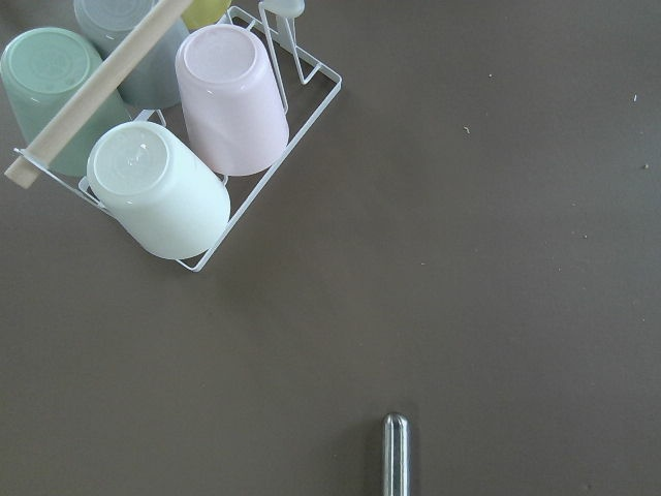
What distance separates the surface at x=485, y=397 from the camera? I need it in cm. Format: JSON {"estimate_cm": 42.0}
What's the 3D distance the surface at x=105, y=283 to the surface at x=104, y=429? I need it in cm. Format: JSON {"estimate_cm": 12.4}
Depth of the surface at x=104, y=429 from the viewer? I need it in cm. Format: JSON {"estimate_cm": 40.5}
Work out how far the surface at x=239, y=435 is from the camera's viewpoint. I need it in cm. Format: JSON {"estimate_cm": 40.8}
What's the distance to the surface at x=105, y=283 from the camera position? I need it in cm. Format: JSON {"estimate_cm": 42.6}
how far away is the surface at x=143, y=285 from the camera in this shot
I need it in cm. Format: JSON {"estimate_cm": 42.7}
